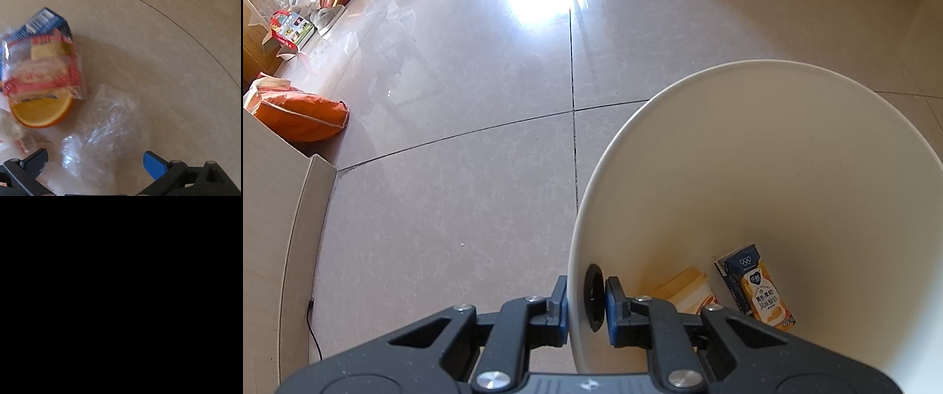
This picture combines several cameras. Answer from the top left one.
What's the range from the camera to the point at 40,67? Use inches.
Roughly 6.0 in
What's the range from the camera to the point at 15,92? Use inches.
Roughly 5.6 in
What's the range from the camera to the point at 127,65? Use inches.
Roughly 8.7 in
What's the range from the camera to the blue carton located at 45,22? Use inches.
Roughly 7.0 in
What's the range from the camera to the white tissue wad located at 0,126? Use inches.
Roughly 5.2 in
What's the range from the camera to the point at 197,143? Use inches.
Roughly 7.5 in
